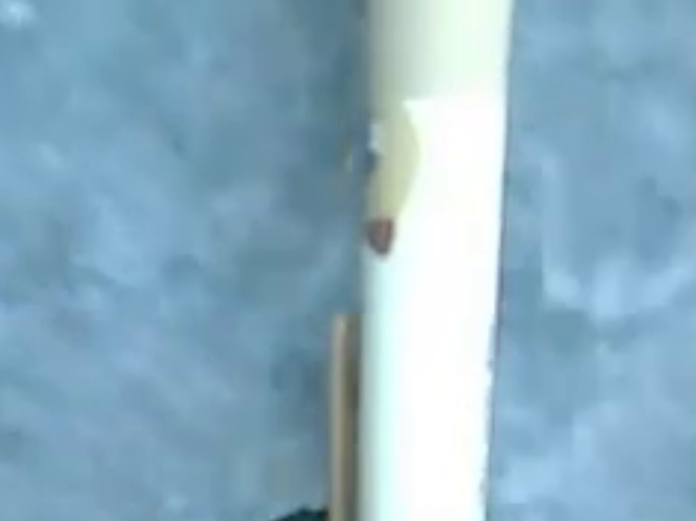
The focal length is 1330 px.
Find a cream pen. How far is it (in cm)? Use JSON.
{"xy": [442, 196], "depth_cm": 10.6}
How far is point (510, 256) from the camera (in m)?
0.125
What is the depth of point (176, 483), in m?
0.135
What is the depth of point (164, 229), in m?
0.124
